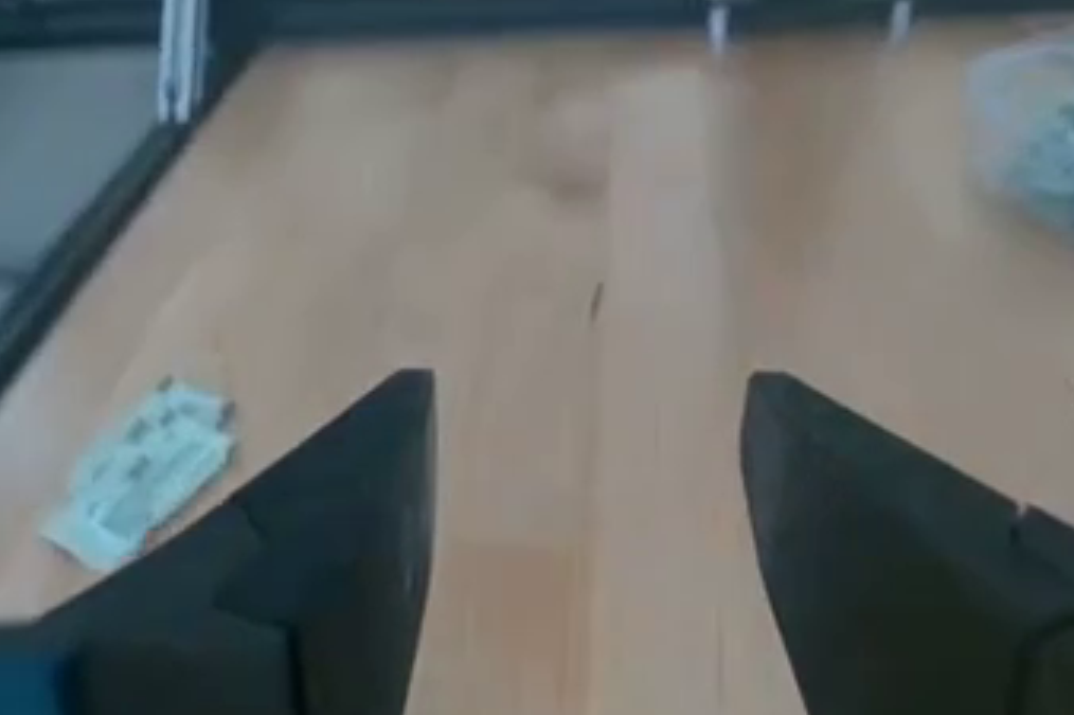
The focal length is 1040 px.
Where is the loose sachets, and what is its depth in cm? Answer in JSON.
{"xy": [138, 471], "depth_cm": 35.9}
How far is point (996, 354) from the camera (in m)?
0.372
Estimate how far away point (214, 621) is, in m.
0.059
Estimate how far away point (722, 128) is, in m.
0.535
